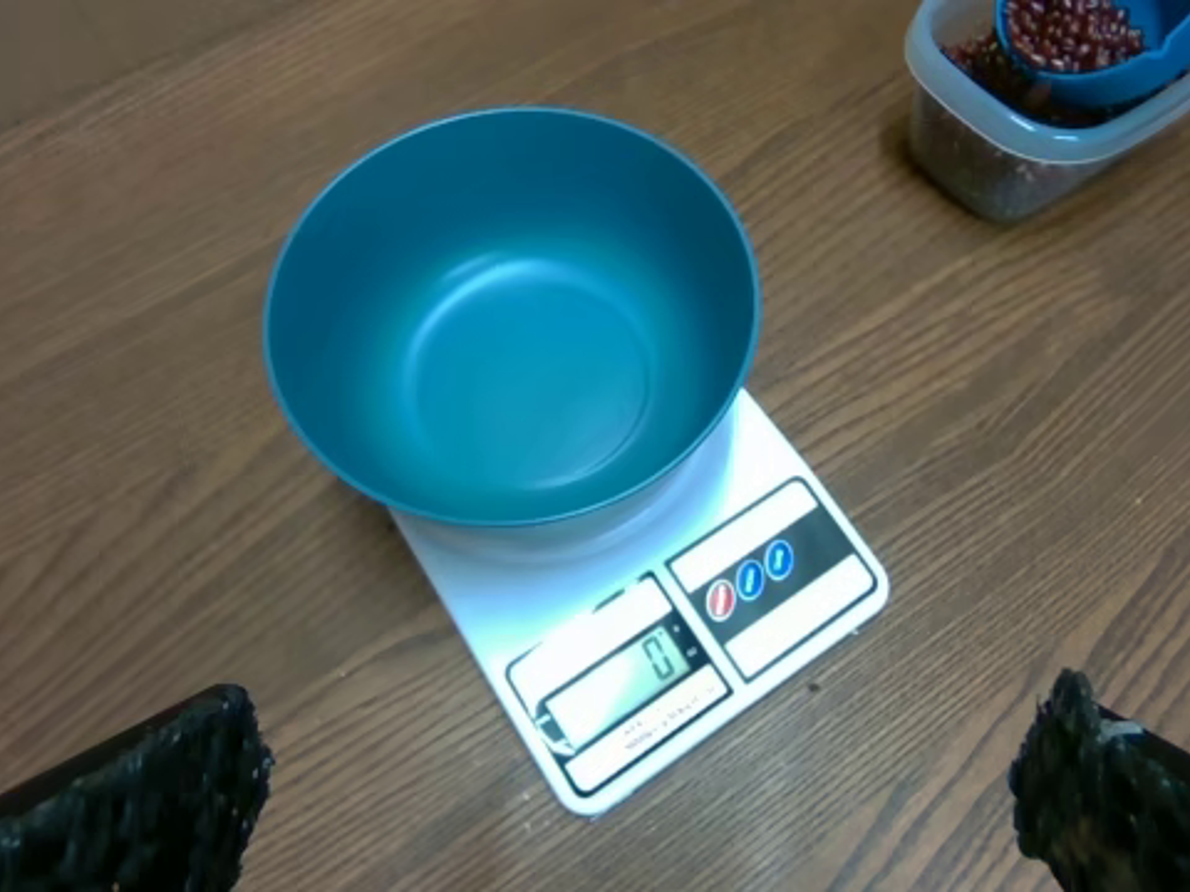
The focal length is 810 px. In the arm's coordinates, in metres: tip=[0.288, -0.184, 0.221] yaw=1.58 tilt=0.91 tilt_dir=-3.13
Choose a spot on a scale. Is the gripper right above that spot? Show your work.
Scale: pixel (640, 610)
Spot straight below the gripper: (645, 807)
Offset right in the image ≈ -0.002 m
Offset up in the image ≈ 0.069 m
Image right, in the arm's axes = (cos(yaw), sin(yaw)) = (cos(1.58), sin(1.58)) = (-0.009, 1.000)
Image up, in the arm's axes = (-sin(yaw), cos(yaw)) = (-1.000, -0.009)
Move = offset right × image right + offset up × image up = -0.002 × (-0.009, 1.000) + 0.069 × (-1.000, -0.009) = (-0.069, -0.003) m
Target = tip + move = (0.288, -0.184) + (-0.069, -0.003) = (0.219, -0.187) m
Length of the move = √((-0.069)² + (-0.003)²) = 0.069 m
Lined up (within 0.02 m)? 0.069 ≥ 0.02, so no
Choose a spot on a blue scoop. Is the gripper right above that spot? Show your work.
Blue scoop: pixel (1097, 85)
Spot straight below the gripper: (645, 807)
Offset right in the image ≈ 0.195 m
Offset up in the image ≈ 0.292 m
Image right, in the arm's axes = (cos(yaw), sin(yaw)) = (cos(1.58), sin(1.58)) = (-0.009, 1.000)
Image up, in the arm's axes = (-sin(yaw), cos(yaw)) = (-1.000, -0.009)
Move = offset right × image right + offset up × image up = 0.195 × (-0.009, 1.000) + 0.292 × (-1.000, -0.009) = (-0.294, 0.192) m
Target = tip + move = (0.288, -0.184) + (-0.294, 0.192) = (-0.006, 0.008) m
Length of the move = √((-0.294)² + 0.192²) = 0.351 m
Lined up (within 0.02 m)? 0.351 ≥ 0.02, so no
